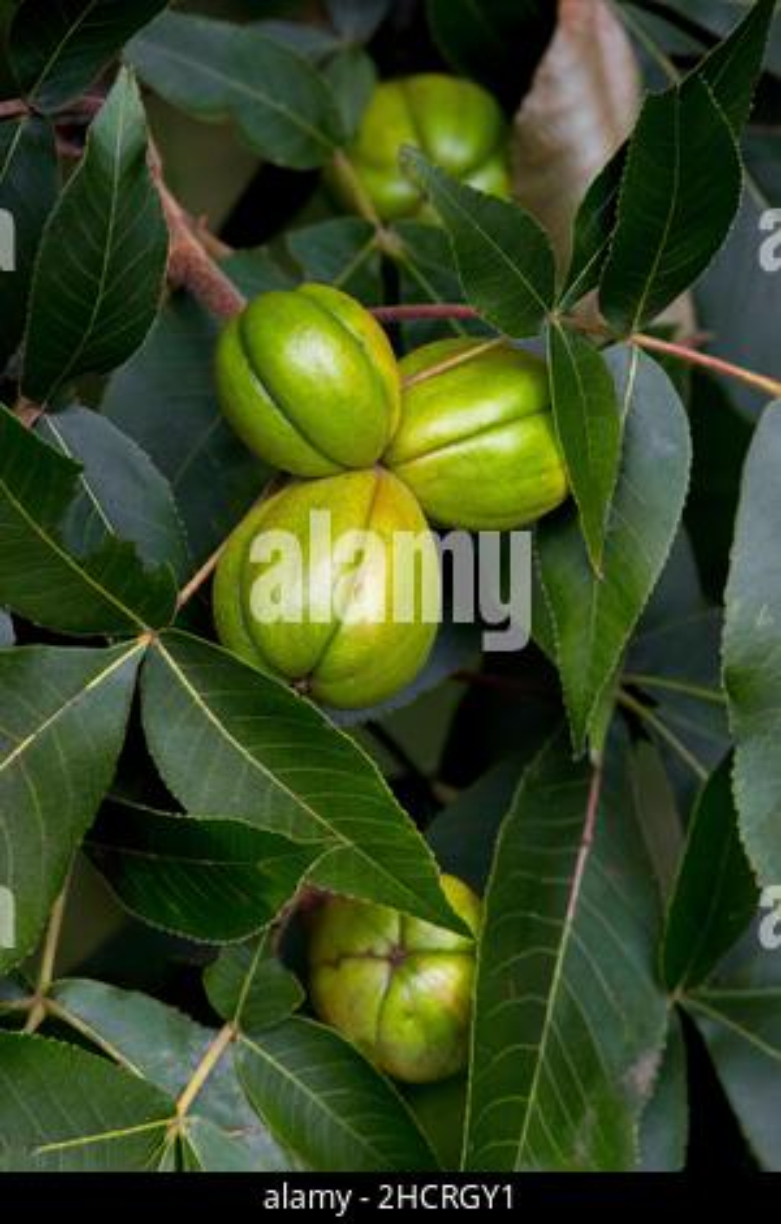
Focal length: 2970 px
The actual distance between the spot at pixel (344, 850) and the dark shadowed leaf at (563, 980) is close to 7.7cm.
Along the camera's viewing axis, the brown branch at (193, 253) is 55.5cm out.
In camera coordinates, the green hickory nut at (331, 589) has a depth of 48.6cm.
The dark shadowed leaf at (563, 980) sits 54.5cm from the camera.
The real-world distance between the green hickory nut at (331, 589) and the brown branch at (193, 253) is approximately 9.7cm.
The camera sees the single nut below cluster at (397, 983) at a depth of 53.6cm.
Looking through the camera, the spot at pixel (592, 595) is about 50.9cm away.
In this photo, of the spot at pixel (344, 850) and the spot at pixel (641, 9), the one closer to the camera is the spot at pixel (344, 850).
